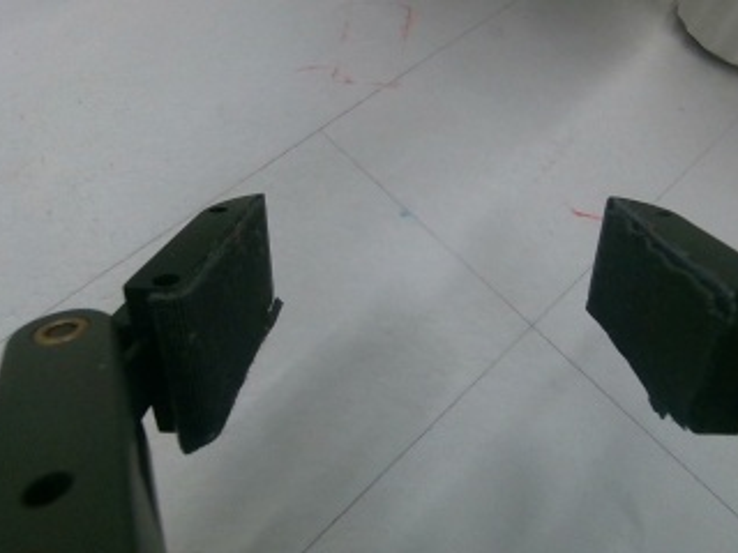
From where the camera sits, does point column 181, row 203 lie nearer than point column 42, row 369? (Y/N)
N.

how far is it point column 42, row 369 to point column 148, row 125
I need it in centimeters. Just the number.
12.3

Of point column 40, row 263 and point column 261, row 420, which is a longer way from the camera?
point column 40, row 263

